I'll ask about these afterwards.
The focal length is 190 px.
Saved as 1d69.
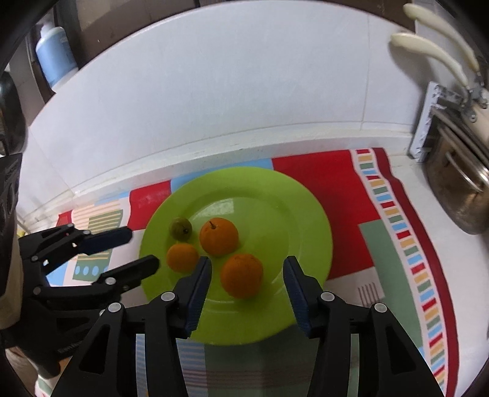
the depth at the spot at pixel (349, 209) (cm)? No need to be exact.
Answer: Roughly 21 centimeters.
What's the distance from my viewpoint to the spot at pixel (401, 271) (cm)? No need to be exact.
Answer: Roughly 15 centimeters.
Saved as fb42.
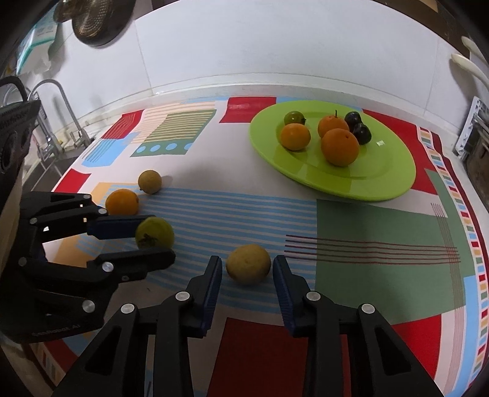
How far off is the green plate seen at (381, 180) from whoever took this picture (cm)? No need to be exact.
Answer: Roughly 15 centimeters.
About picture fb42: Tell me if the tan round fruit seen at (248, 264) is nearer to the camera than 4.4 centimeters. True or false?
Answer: False.
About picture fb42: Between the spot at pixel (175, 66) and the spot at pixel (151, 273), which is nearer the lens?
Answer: The spot at pixel (151, 273).
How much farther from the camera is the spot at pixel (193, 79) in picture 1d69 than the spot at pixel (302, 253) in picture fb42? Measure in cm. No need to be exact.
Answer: 5 centimeters.
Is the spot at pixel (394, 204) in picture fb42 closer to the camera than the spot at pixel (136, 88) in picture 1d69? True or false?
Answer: True.
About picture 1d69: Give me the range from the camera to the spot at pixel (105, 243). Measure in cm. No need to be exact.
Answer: Roughly 14 centimeters.
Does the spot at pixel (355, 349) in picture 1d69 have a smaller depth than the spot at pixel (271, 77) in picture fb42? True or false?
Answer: True.
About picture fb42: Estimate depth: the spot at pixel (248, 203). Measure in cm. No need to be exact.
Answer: Roughly 16 centimeters.
